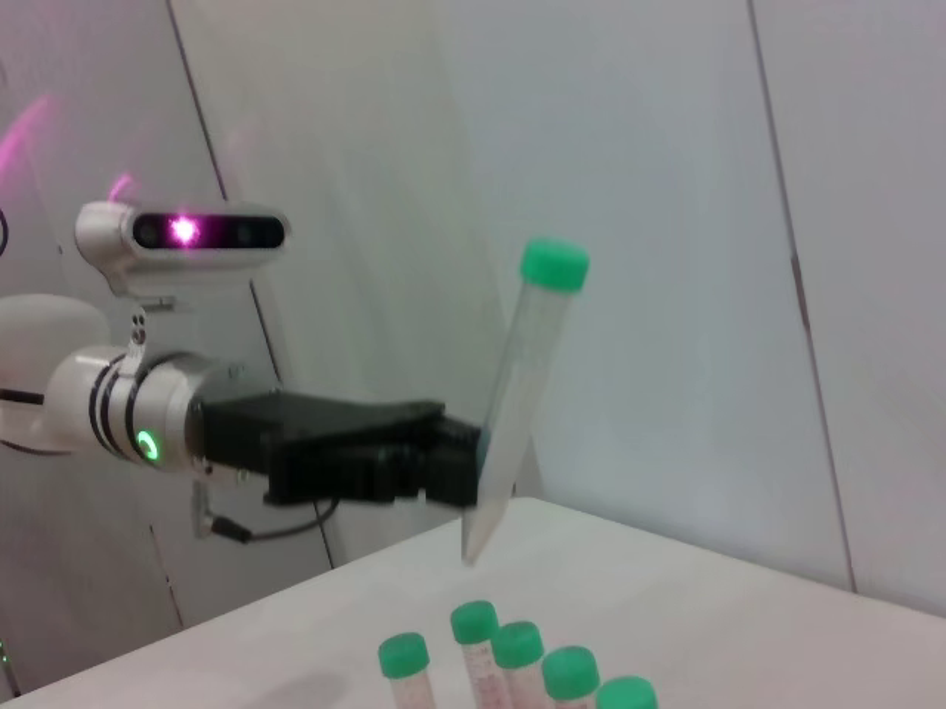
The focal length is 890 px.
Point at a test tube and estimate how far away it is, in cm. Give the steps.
Pixel: (402, 653)
Edge pixels: (385, 675), (426, 669)
Size in pixels = √((426 - 385)² + (675 - 669)²) = 41 px
Actual size ≈ 1.7 cm
Distance from the camera = focal length · actual size / size in pixels = 890 · 1.7 / 41 = 36.9 cm
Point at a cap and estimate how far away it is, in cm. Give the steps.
Pixel: (569, 668)
Edge pixels: (545, 679), (596, 666)
Size in pixels = √((596 - 545)² + (679 - 666)²) = 53 px
Actual size ≈ 2.0 cm
Distance from the camera = focal length · actual size / size in pixels = 890 · 2.0 / 53 = 33.6 cm
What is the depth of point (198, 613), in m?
1.80
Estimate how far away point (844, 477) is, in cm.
58.7
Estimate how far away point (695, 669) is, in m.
0.56
